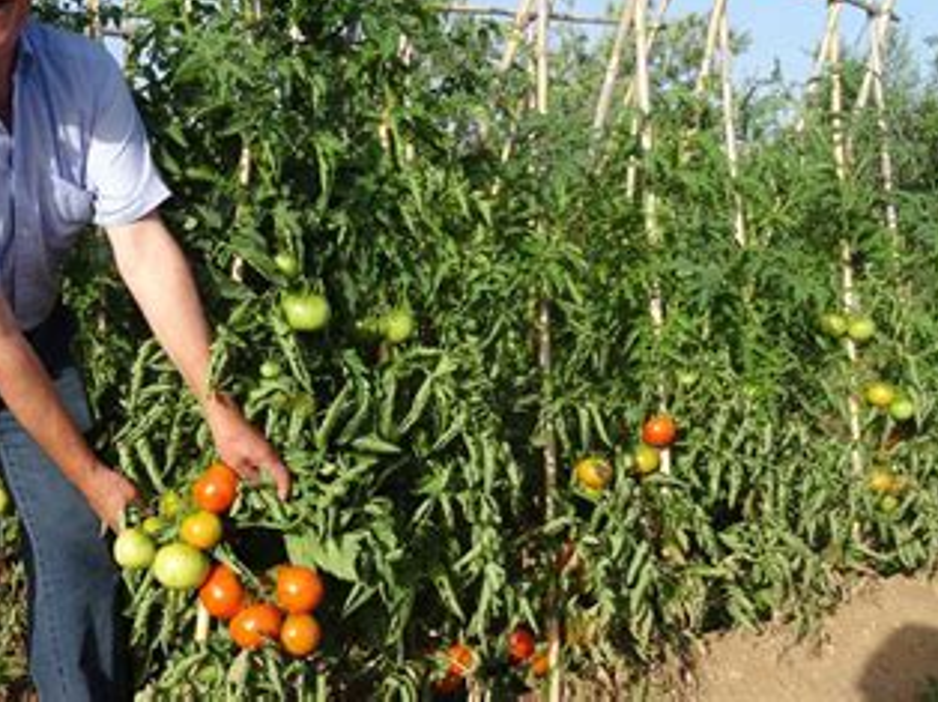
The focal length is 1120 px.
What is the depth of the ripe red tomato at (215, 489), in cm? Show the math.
Opposite edges: (226, 464), (201, 509)
Actual size ≈ 9.3 cm
Size in pixels = √((226 - 201)² + (509 - 464)²) = 51 px
Distance from the camera = focal length × actual size / size in pixels = 1120 × 9.3 / 51 = 204.2 cm
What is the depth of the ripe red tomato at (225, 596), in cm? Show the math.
Opposite edges: (237, 574), (209, 615)
Actual size ≈ 9.1 cm
Size in pixels = √((237 - 209)² + (615 - 574)²) = 50 px
Distance from the camera = focal length × actual size / size in pixels = 1120 × 9.1 / 50 = 203.8 cm
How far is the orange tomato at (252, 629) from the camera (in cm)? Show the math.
Opposite edges: (228, 625), (281, 625)
Actual size ≈ 9.9 cm
Size in pixels = 281 - 228 = 53 px
Distance from the camera = focal length × actual size / size in pixels = 1120 × 9.9 / 53 = 209.2 cm
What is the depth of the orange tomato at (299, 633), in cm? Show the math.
Opposite edges: (299, 613), (299, 658)
Actual size ≈ 8.1 cm
Size in pixels = 658 - 613 = 45 px
Distance from the camera = focal length × actual size / size in pixels = 1120 × 8.1 / 45 = 201.6 cm
